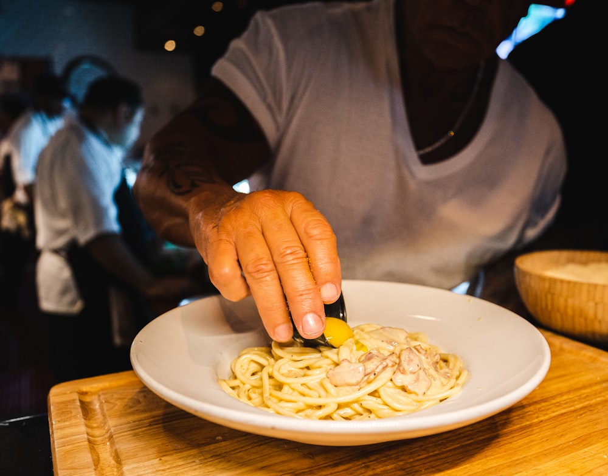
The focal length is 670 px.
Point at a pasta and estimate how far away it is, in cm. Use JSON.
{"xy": [348, 377], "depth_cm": 44.0}
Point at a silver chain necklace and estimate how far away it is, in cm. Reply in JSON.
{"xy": [459, 117], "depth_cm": 73.9}
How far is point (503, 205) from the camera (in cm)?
75.7
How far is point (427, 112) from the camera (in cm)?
71.9
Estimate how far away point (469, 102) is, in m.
0.746
